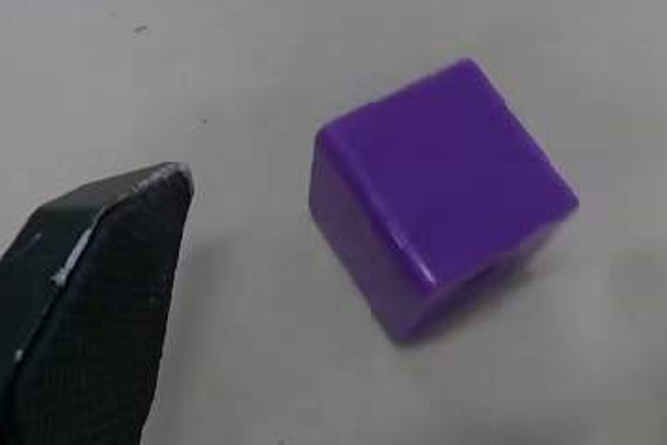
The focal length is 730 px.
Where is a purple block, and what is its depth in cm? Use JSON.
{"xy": [435, 192], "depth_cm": 10.7}
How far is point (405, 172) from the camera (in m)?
0.108
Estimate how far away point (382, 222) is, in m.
0.104
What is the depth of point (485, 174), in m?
0.110
